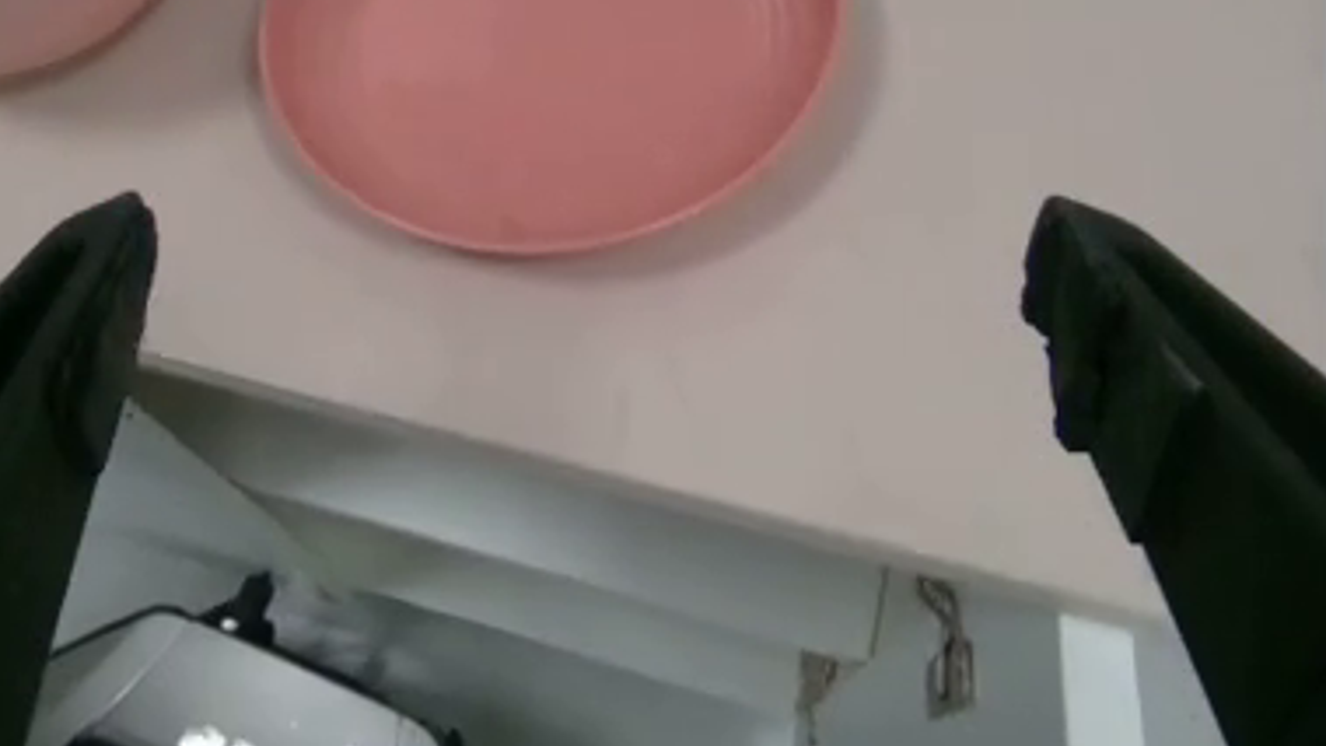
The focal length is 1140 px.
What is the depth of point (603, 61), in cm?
33.8
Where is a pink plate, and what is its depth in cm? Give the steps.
Pixel: (551, 15)
Opposite edges: (264, 22), (841, 22)
Apparent size = 841 − 264 = 577 px
True size ≈ 16.8 cm
Distance = focal length × true size ÷ apparent size = 1140 × 16.8 ÷ 577 = 33.2 cm
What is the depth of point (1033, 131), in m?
0.307
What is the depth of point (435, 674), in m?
0.999
